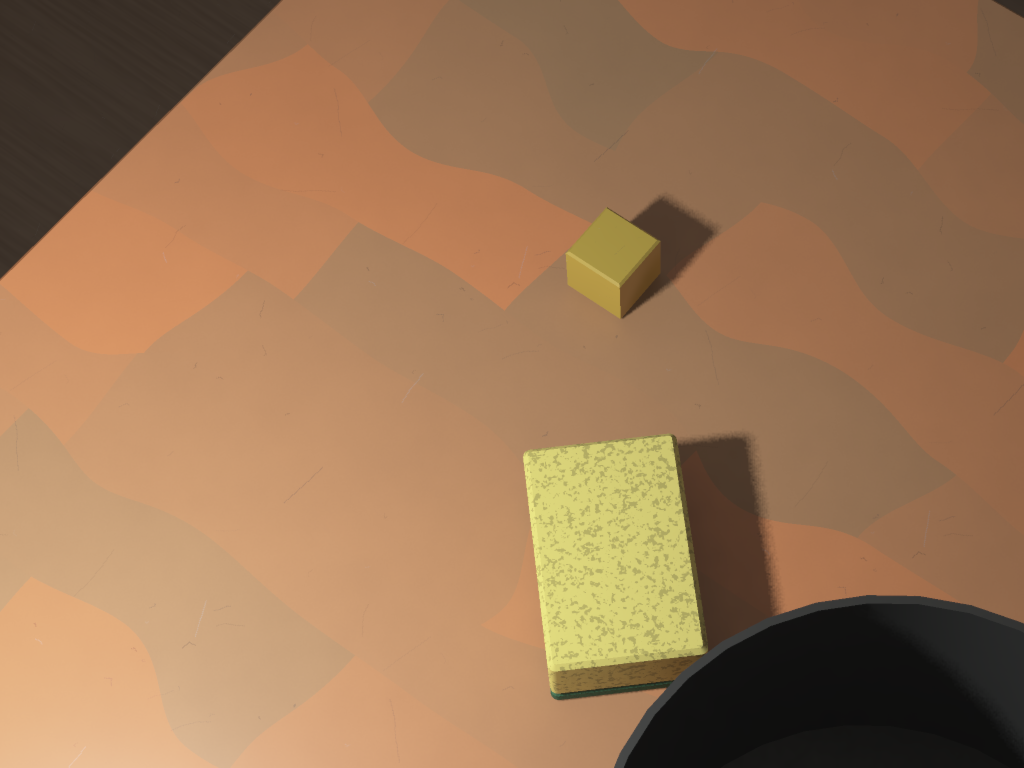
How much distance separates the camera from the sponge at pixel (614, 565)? about 35.7 inches
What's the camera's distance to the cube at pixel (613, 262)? about 38.4 inches
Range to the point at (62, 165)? about 81.8 inches
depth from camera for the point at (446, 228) about 40.1 inches
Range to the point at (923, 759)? about 35.2 inches
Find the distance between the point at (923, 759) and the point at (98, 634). about 12.6 inches
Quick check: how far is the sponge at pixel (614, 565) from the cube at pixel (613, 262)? about 5.4 inches
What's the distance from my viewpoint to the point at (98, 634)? about 37.0 inches
